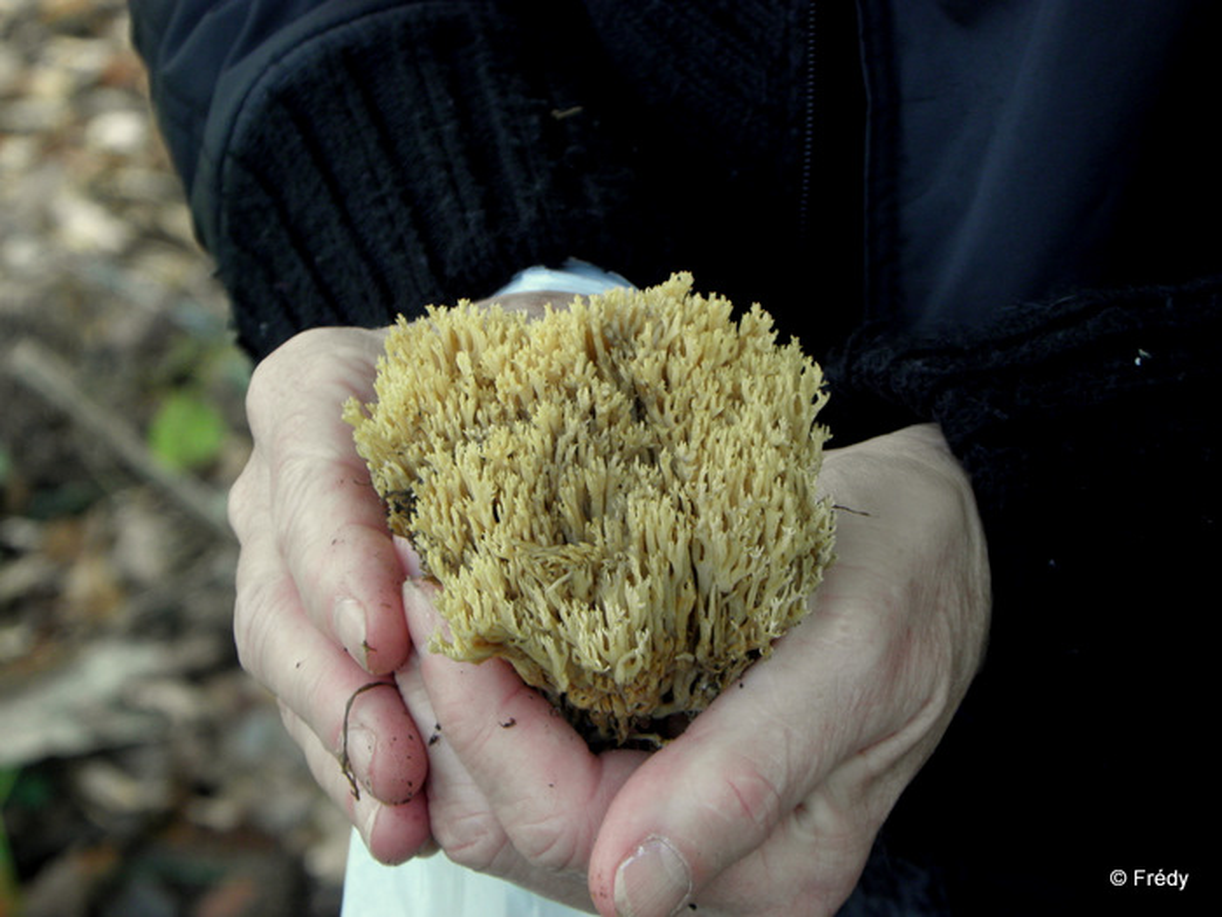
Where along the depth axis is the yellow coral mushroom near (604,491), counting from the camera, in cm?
31.4 centimeters

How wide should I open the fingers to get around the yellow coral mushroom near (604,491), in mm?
100 millimeters

